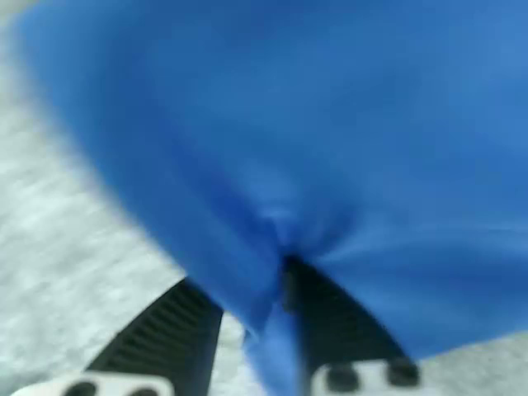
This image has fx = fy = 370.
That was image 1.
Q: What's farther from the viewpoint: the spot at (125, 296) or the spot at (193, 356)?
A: the spot at (125, 296)
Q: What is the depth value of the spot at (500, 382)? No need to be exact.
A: 17 cm
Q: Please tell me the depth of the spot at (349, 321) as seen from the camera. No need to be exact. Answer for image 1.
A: 9 cm
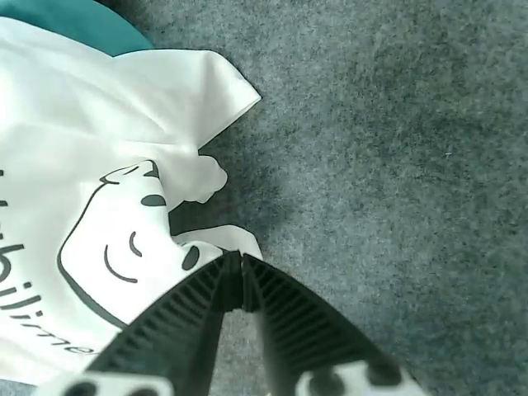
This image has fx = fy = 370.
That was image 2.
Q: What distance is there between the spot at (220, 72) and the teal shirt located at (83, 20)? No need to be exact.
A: 8 cm
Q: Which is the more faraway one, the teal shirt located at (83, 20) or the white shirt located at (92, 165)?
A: the teal shirt
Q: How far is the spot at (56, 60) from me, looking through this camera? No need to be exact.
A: 16 cm
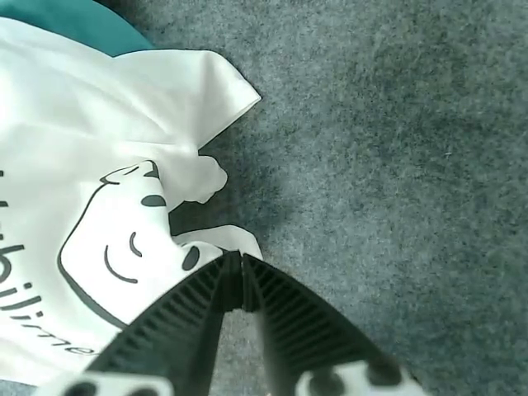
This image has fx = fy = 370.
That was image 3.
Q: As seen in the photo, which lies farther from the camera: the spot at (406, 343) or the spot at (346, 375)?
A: the spot at (406, 343)
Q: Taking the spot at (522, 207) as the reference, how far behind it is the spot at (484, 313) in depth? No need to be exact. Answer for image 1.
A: 2 cm
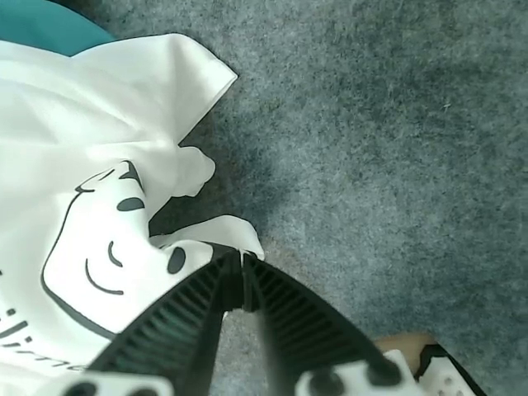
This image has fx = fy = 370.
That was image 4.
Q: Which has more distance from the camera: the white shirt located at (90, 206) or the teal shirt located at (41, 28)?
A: the teal shirt
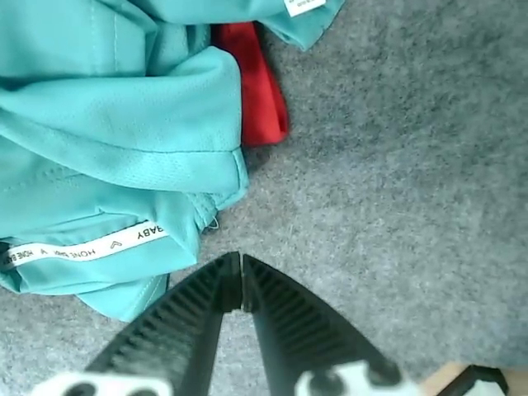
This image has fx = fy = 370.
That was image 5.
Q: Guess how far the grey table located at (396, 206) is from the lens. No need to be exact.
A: 17 cm
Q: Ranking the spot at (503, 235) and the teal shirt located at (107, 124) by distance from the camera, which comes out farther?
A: the spot at (503, 235)
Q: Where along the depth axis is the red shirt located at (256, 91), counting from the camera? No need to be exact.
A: 16 cm
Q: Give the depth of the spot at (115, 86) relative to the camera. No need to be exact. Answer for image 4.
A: 17 cm
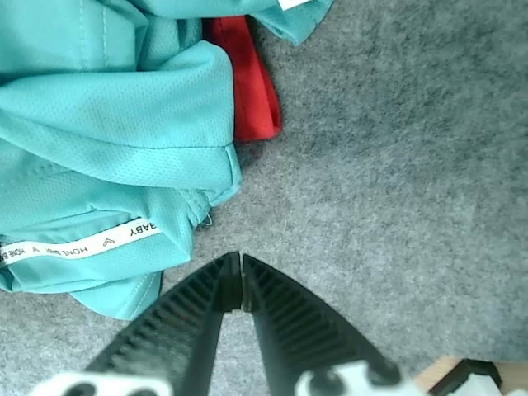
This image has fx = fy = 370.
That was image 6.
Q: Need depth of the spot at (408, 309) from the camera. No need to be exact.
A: 19 cm
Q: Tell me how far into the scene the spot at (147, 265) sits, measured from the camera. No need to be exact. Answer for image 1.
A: 11 cm
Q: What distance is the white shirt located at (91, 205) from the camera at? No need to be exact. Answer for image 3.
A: 17 cm
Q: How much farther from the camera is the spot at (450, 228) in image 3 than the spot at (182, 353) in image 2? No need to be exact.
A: 15 cm
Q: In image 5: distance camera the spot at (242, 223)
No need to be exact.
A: 19 cm
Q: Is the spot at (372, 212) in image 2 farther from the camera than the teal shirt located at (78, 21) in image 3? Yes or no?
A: yes
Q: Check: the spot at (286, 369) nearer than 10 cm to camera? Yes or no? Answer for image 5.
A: yes
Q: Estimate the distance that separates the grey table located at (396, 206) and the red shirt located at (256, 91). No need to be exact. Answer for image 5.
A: 8 cm
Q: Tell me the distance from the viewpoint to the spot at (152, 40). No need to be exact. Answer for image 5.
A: 13 cm
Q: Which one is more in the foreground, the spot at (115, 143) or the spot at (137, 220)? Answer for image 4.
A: the spot at (137, 220)
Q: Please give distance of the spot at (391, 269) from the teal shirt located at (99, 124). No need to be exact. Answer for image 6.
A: 14 cm
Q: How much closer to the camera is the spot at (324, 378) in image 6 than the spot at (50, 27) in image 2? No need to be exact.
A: 12 cm
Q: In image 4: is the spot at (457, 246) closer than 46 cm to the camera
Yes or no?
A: yes
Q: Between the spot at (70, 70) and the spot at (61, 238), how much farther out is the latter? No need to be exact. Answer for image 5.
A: 4 cm
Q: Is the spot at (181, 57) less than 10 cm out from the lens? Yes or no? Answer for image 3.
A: no
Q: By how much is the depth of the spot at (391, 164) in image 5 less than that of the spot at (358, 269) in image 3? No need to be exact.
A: 7 cm
